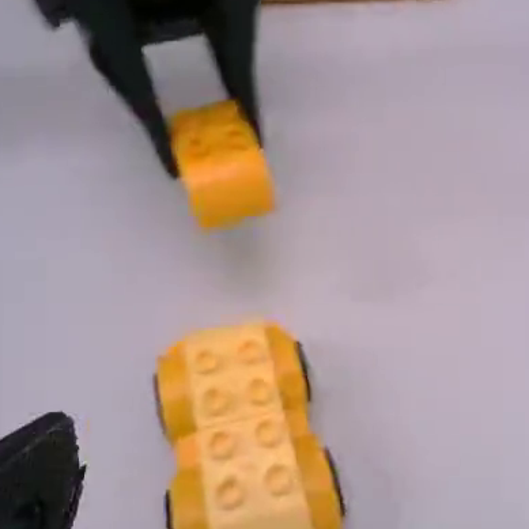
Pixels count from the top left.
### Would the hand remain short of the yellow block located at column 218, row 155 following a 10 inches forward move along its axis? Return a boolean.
False

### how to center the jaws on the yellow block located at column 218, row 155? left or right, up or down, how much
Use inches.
Left 1.8 inches; up 0.5 inches

